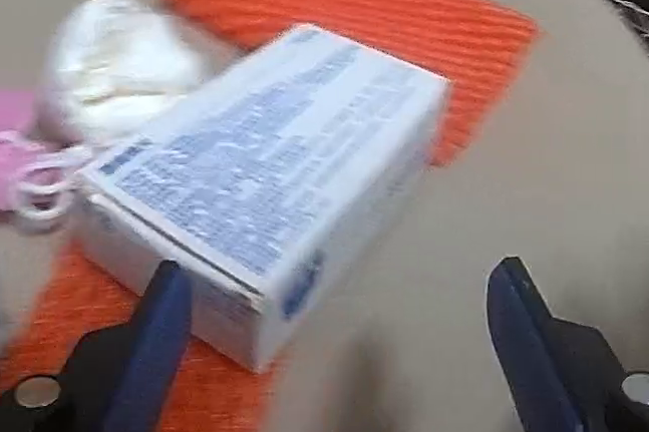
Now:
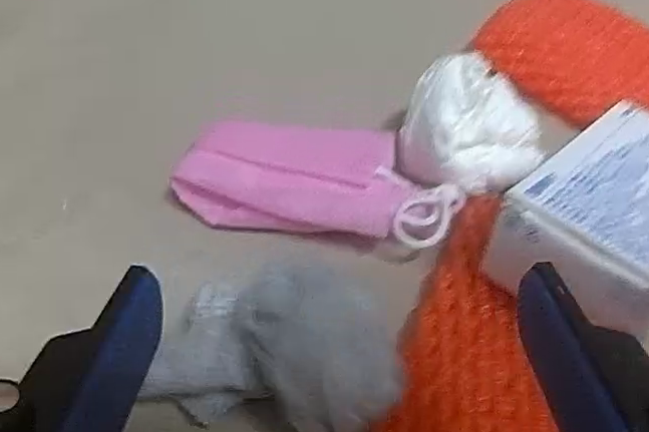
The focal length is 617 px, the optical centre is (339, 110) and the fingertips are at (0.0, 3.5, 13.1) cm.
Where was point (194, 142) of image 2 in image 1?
out of view
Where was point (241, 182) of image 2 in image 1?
out of view
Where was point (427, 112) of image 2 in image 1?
[50, 64]
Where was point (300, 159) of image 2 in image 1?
out of view
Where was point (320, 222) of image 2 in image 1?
out of view
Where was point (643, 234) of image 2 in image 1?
[250, 210]
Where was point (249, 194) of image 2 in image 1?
out of view
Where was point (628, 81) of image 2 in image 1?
[346, 12]
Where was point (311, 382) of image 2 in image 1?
out of view
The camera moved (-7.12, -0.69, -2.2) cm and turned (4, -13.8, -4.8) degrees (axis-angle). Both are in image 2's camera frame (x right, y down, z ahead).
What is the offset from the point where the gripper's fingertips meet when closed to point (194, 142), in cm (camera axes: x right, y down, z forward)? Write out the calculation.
Match in image 1: out of view, so can't triangulate
Depth ≈ 22.1 cm
Right of the camera = (x - centre x) × depth / focal length = (194 - 339) × 22.1 / 617 = -5.2 cm
Down from the camera = (y - centre y) × depth / focal length = (142 - 110) × 22.1 / 617 = 1.1 cm
Offset = (right, down, depth) - fingertips = (-5.2, 1.1, 22.1) - (0.0, 3.5, 13.1) = (-5.2, -2.4, 9.0) cm
Would the fingertips close on that exact spot? no
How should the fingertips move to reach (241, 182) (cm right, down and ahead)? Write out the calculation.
Match in image 1: out of view, so can't triangulate
Depth ≈ 20.5 cm
Right of the camera = (x - centre x) × depth / focal length = (241 - 339) × 20.5 / 617 = -3.3 cm
Down from the camera = (y - centre y) × depth / focal length = (182 - 110) × 20.5 / 617 = 2.4 cm
Offset = (right, down, depth) - fingertips = (-3.3, 2.4, 20.5) - (0.0, 3.5, 13.1) = (-3.3, -1.1, 7.4) cm
Would the fingertips close on that exact spot? no
